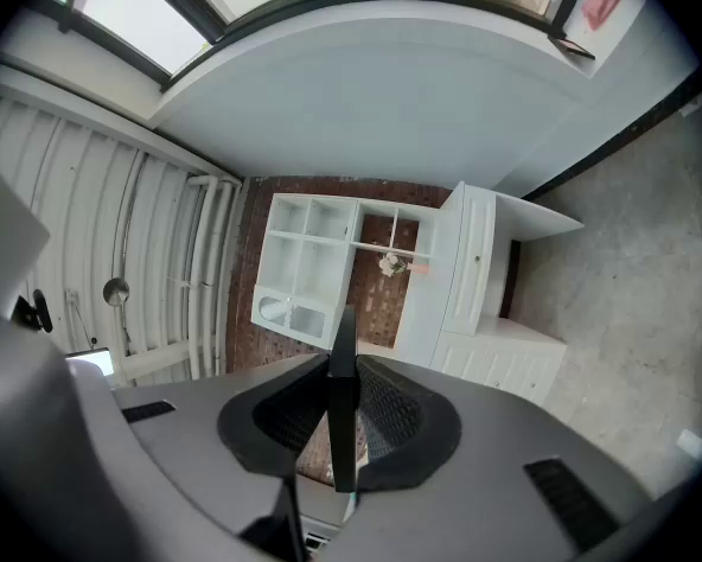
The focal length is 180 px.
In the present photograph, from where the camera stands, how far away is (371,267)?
4.443ft

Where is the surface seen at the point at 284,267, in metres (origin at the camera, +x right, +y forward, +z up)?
(-0.548, 1.410, 0.109)

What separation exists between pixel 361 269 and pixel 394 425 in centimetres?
131.4

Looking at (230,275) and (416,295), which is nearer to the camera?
(416,295)

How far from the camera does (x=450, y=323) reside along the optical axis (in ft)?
2.135

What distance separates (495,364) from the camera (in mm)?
614

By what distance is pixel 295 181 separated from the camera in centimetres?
145.9

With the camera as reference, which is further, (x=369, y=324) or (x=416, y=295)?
(x=369, y=324)

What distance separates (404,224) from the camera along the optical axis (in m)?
1.268

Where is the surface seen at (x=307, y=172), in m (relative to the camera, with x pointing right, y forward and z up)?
(-0.371, 1.374, 0.938)

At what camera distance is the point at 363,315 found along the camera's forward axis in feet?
4.537

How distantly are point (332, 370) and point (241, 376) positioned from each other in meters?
0.050

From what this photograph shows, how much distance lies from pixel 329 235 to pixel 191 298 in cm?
131.4

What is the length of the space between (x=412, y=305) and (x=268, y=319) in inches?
40.33

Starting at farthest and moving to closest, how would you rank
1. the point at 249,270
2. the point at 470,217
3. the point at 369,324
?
the point at 249,270, the point at 369,324, the point at 470,217

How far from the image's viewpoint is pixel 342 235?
4.287 feet

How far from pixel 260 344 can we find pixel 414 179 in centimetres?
199.9

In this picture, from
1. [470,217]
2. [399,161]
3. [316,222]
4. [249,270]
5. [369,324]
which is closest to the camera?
[470,217]

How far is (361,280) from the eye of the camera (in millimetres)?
1375

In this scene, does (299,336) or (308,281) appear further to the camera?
(308,281)

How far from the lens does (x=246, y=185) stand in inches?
62.29

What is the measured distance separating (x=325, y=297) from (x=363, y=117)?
112.8 centimetres

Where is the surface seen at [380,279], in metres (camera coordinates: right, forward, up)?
(0.219, 1.345, 0.013)
